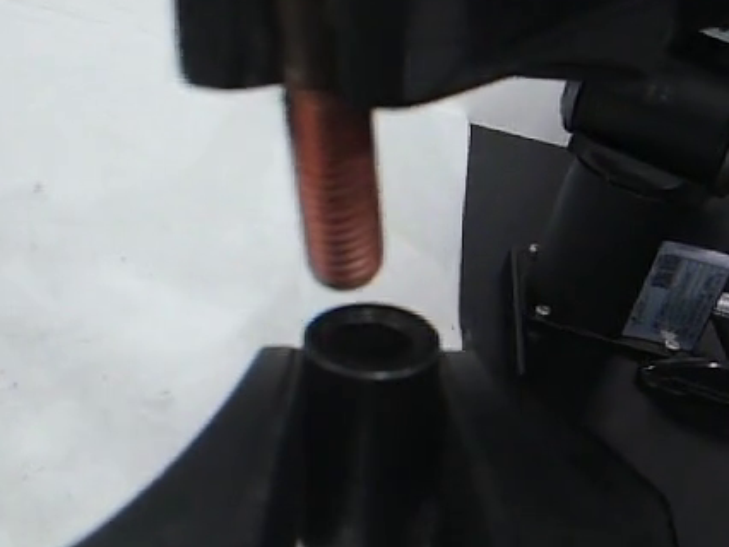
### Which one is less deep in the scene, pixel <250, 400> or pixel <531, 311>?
pixel <250, 400>

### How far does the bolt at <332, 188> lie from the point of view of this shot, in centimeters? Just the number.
8.7

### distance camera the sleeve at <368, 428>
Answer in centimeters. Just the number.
10.4

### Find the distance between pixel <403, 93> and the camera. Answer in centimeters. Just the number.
7.3

